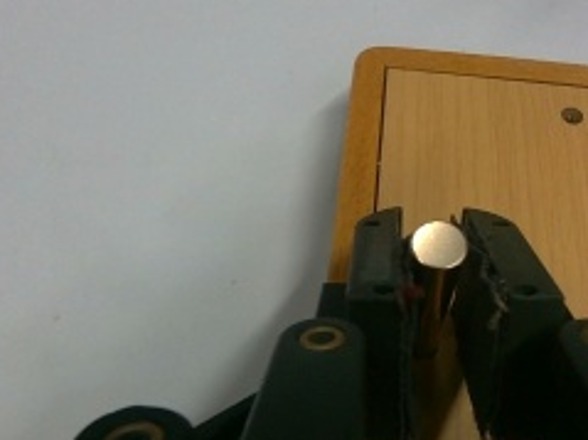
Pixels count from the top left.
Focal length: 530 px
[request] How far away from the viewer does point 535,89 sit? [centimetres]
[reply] Approx. 13.5 cm.
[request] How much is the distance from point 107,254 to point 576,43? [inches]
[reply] Approx. 6.5 in.
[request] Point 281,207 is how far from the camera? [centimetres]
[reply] Approx. 14.6 cm.
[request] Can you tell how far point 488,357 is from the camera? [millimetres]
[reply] Approx. 73 mm.
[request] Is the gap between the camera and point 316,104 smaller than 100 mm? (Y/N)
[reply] N.
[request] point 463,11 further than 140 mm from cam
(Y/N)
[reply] Y.
